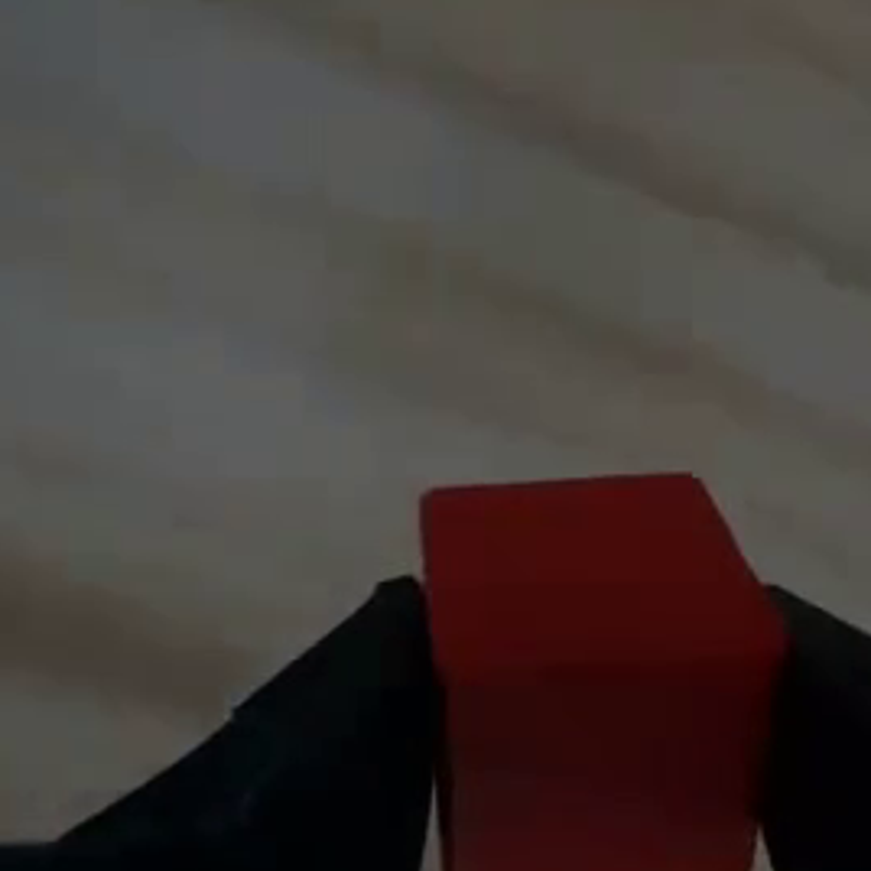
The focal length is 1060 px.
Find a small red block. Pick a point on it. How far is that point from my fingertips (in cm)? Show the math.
Where the fingertips would meet: pixel (599, 626), depth ≈ 10.9 cm
Small red block: pixel (599, 680), depth ≈ 8.9 cm
Forward = object depth - fingertip depth = 8.9 - 10.9 = -2.0 cm
Right of the fingertips ≈ -0.2 cm
Down from the fingertips ≈ 0.1 cm
Straight-line distance = √(forward² + right² + down²) = √((-2.0)² + (-0.2)² + 0.1²) = 2.0 cm
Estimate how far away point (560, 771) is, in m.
0.092
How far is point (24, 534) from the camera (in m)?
0.209
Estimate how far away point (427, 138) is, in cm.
18.8
